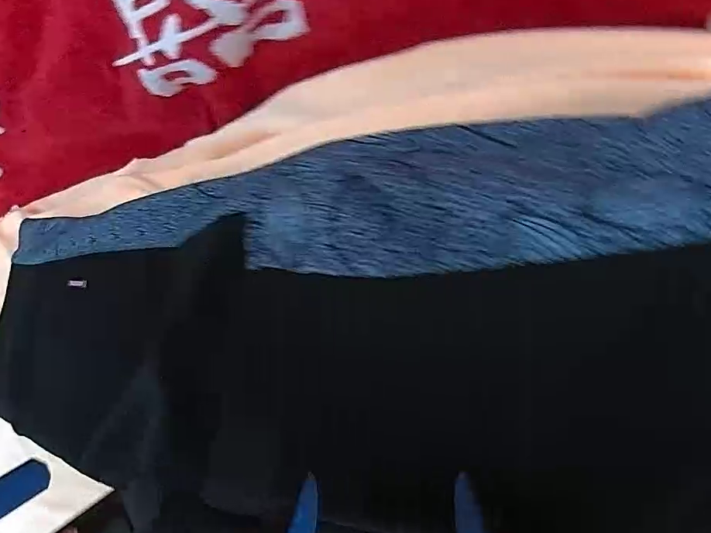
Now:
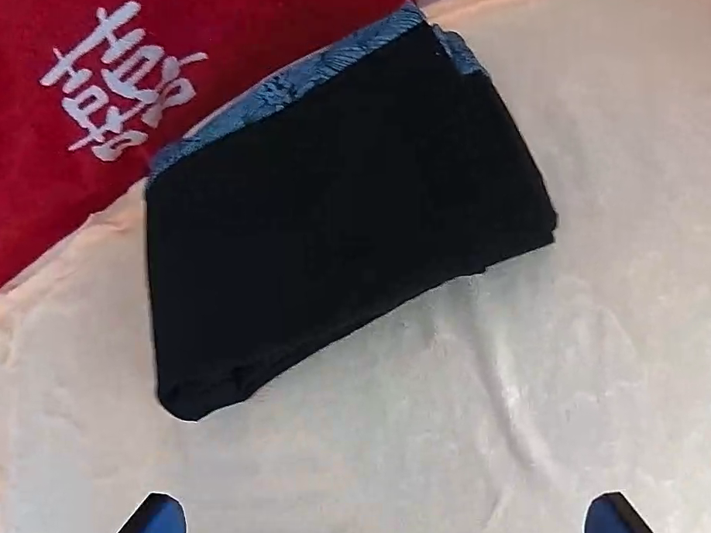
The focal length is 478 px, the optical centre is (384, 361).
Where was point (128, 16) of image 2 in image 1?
out of view
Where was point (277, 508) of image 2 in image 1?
out of view
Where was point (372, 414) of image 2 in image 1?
out of view
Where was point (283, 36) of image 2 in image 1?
out of view
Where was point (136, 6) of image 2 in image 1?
out of view
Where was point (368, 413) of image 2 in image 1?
out of view
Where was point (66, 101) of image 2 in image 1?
out of view
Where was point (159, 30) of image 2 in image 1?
out of view
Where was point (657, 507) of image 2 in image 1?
out of view
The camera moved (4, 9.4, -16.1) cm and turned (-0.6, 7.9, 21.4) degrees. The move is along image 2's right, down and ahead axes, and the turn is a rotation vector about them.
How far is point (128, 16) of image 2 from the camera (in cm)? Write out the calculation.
Match in image 1: out of view, so can't triangulate
Depth by eye ≈ 24.8 cm
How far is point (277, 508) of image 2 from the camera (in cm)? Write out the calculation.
Match in image 1: out of view, so can't triangulate
Depth by eye ≈ 35.6 cm
